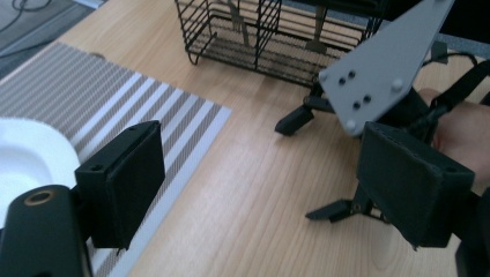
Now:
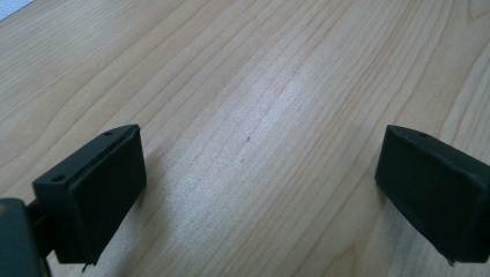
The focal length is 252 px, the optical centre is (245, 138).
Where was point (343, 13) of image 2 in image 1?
out of view
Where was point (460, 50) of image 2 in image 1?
out of view
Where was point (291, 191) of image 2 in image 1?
out of view
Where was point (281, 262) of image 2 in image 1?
out of view
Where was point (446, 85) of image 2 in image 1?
out of view
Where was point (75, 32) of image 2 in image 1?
out of view
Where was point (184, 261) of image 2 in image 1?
out of view
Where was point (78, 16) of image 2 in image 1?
out of view
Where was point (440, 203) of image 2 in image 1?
on the gripper
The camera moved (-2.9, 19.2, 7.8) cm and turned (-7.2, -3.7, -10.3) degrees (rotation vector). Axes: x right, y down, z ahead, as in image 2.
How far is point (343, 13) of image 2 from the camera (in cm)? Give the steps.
Match in image 1: out of view, so can't triangulate
Depth by eye ≈ 13.6 cm
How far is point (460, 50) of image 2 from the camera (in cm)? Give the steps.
Match in image 1: out of view, so can't triangulate
Depth by eye ≈ 12.8 cm
